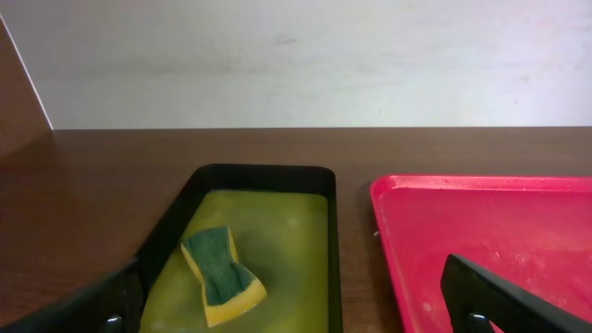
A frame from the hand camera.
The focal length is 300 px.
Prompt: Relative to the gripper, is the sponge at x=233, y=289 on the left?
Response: Yes

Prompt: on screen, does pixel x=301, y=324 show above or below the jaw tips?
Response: In the picture, pixel x=301, y=324 is below the jaw tips.

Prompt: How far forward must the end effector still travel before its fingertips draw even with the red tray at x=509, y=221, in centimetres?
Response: Close to 22.6 centimetres.

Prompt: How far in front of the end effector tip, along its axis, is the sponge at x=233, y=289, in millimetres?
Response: 115 millimetres along the approach axis.

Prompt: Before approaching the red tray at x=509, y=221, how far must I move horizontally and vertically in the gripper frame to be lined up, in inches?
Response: The gripper should go 10.1 inches to the right and 5.7 inches down.

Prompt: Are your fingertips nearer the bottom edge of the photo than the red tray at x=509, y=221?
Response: Yes.

